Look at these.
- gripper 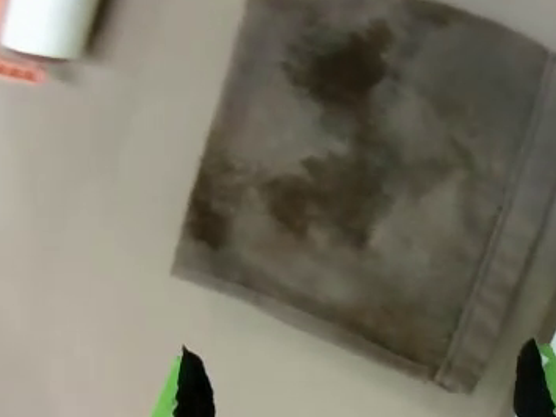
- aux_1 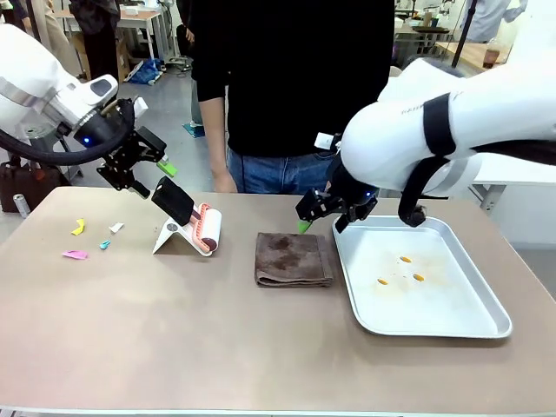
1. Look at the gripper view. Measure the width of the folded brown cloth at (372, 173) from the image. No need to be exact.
16 centimetres
